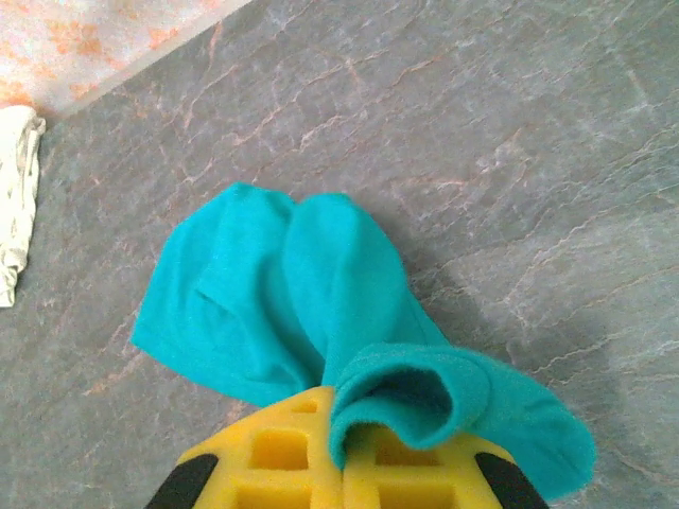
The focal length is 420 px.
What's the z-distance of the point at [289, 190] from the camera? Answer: Maybe 0.307 metres.
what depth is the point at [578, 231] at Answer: Maybe 0.213 metres.
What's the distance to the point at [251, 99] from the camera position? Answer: The depth is 0.341 metres.
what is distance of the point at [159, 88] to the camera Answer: About 0.405 metres from the camera.
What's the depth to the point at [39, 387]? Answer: I'd say 0.421 metres.
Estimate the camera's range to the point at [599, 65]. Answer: That's 0.221 metres.
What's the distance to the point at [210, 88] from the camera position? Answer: About 0.369 metres.
